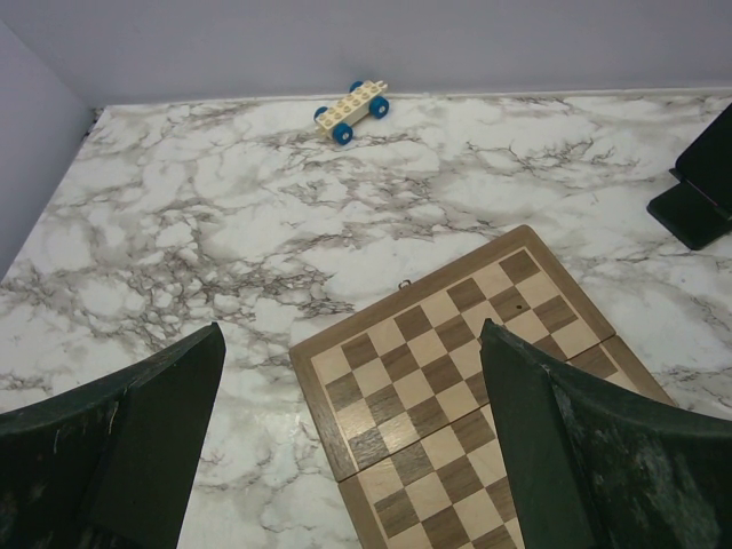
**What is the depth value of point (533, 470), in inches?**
~4 inches

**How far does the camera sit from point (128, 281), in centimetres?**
~60 centimetres

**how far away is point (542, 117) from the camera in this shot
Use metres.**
~0.57 metres

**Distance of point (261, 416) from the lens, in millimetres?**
~474 millimetres

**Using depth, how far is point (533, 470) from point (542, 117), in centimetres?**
~56 centimetres

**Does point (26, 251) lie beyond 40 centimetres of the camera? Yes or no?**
yes

